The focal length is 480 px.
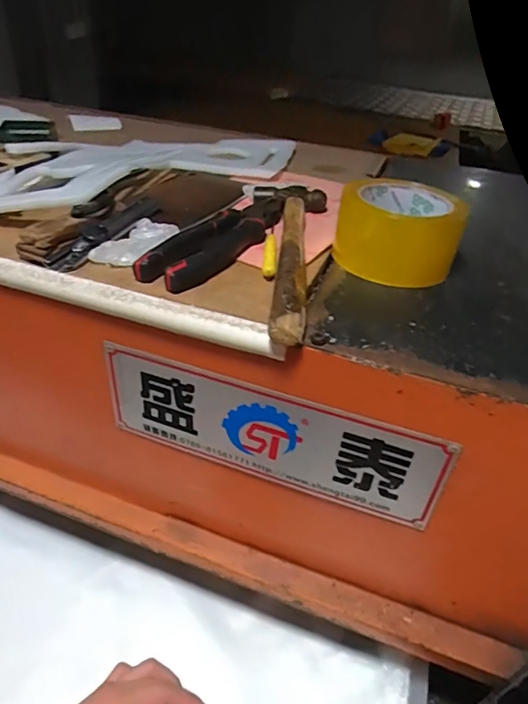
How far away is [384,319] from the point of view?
353mm

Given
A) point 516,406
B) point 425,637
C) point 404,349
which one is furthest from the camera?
point 425,637

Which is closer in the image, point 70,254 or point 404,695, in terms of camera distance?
point 70,254

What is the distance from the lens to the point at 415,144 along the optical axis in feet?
8.208

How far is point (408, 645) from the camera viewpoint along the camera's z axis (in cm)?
43.1

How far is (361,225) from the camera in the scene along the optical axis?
0.404 m

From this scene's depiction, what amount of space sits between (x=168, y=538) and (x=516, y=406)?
0.360m

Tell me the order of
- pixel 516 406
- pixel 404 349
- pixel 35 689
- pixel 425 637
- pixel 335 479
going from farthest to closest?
pixel 35 689 > pixel 425 637 > pixel 335 479 > pixel 404 349 > pixel 516 406

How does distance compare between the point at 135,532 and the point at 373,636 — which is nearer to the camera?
the point at 373,636

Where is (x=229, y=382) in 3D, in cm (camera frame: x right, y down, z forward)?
(-2.6, 2.3, 36.2)

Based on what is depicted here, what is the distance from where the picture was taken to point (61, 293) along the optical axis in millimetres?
365

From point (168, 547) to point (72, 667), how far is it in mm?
172

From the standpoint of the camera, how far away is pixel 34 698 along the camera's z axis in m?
0.487

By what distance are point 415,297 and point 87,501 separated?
0.396 m

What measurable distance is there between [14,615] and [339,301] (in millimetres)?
494

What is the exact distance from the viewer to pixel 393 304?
0.372m

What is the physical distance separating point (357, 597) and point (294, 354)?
268 mm

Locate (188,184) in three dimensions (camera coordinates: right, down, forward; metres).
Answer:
(-0.090, -0.199, 0.570)

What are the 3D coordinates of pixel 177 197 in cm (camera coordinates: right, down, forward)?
(-9.5, -17.0, 52.7)

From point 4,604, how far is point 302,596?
13.34 inches

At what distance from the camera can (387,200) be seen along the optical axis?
1.468 ft

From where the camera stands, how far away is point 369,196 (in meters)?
0.437
